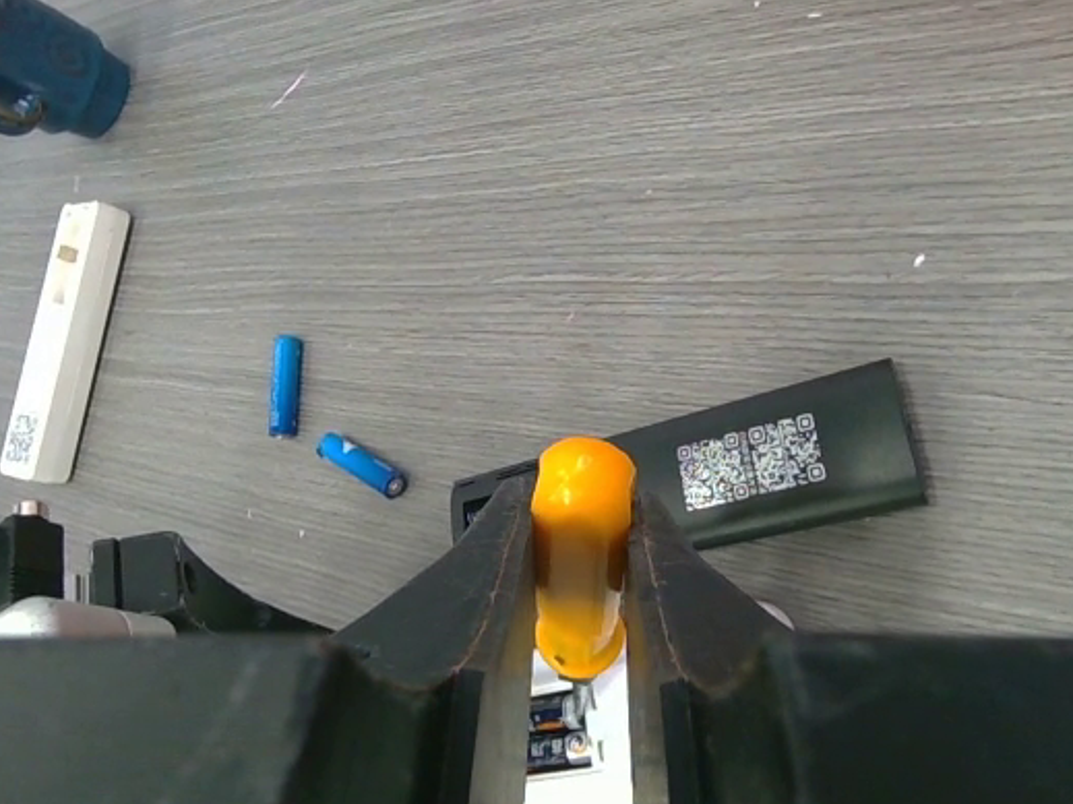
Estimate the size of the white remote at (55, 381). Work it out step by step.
Real size ≈ 14.5 cm
Edges: (32, 479), (97, 204)
Apparent size = √((97 - 32)² + (479 - 204)²) = 283 px
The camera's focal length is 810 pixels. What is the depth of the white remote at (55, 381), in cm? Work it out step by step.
Distance = focal length · real size / apparent size = 810 · 14.5 / 283 = 41.5 cm
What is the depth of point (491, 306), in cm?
29.7
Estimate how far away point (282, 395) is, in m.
0.33
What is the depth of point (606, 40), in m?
0.29
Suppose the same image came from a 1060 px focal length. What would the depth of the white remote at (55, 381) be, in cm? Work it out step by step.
Distance = focal length · real size / apparent size = 1060 · 14.5 / 283 = 54.3 cm
